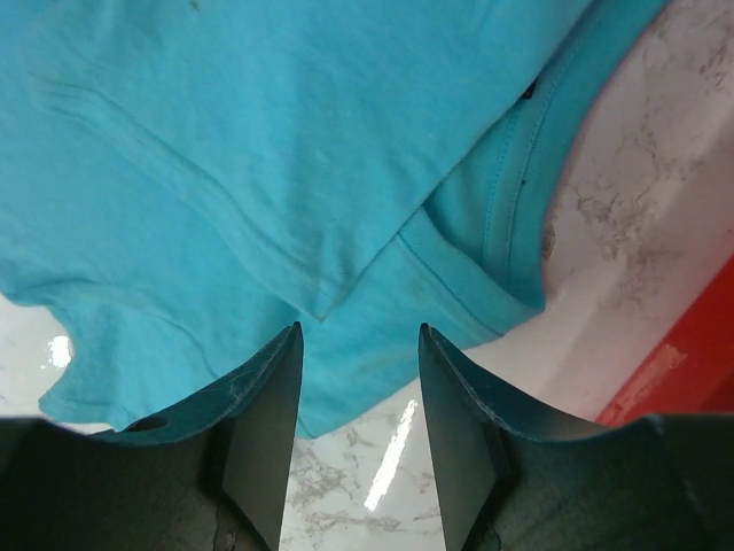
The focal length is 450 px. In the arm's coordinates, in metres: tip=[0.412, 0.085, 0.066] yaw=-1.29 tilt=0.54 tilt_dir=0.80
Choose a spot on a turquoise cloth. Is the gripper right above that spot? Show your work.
Turquoise cloth: at (302, 126)
Where the gripper would land: (391, 283)
Gap right in the picture ≈ -0.035 m
Gap up in the picture ≈ 0.063 m
Picture right, in the arm's axes = (cos(yaw), sin(yaw)) = (cos(-1.29), sin(-1.29)) = (0.277, -0.961)
Picture up, in the arm's axes = (-sin(yaw), cos(yaw)) = (0.961, 0.277)
Move = gap right × picture right + gap up × picture up = -0.035 × (0.277, -0.961) + 0.063 × (0.961, 0.277) = (0.051, 0.051) m
Goal = tip + move = (0.412, 0.085) + (0.051, 0.051) = (0.463, 0.136) m
Length of the move = √(0.051² + 0.051²) = 0.072 m
Lined up (within 0.02 m)? 0.072 ≥ 0.02, so no
